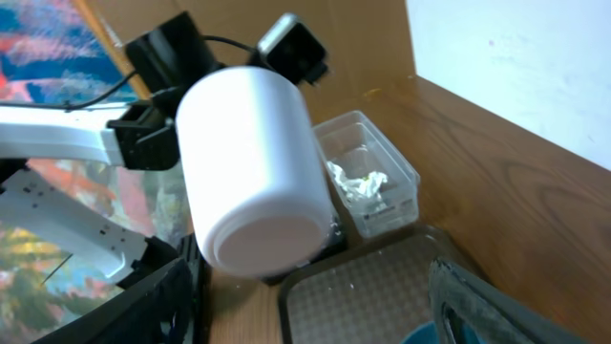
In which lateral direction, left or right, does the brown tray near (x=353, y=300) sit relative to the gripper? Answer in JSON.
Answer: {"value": "right"}
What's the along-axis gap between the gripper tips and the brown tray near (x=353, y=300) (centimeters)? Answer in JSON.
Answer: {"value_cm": 28.1}
